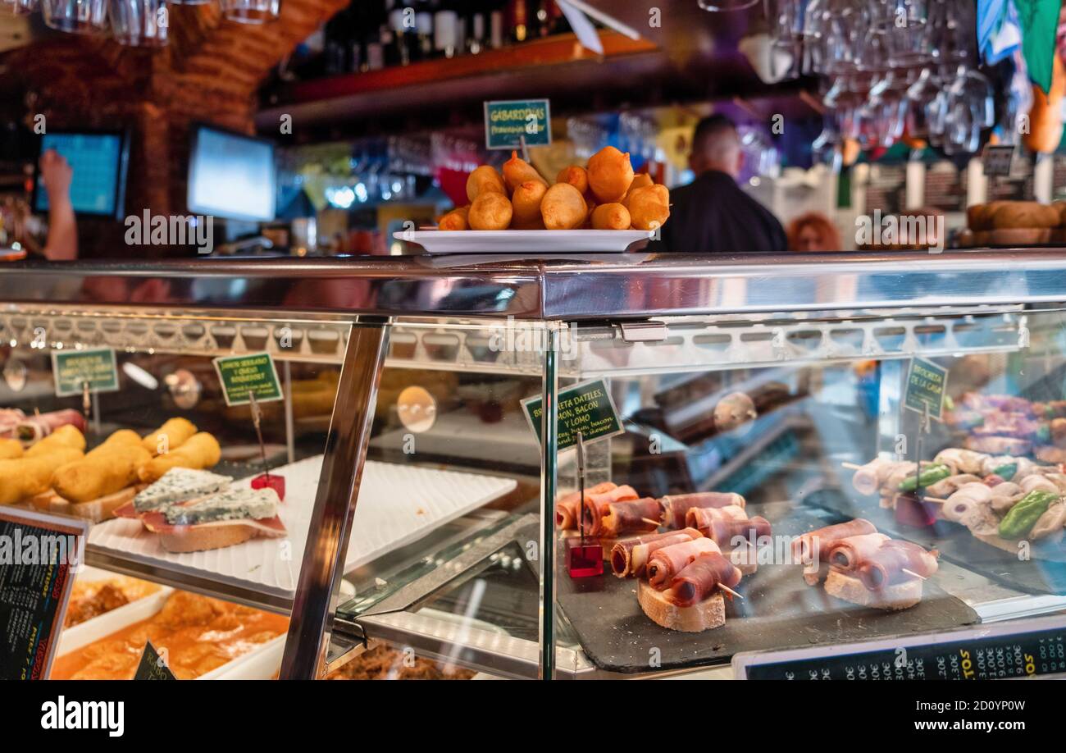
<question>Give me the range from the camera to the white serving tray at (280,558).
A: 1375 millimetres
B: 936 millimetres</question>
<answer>B</answer>
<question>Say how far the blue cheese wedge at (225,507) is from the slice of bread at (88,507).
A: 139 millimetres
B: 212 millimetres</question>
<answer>A</answer>
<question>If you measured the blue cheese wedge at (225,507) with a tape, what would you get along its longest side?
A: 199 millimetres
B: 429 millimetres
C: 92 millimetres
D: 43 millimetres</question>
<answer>C</answer>
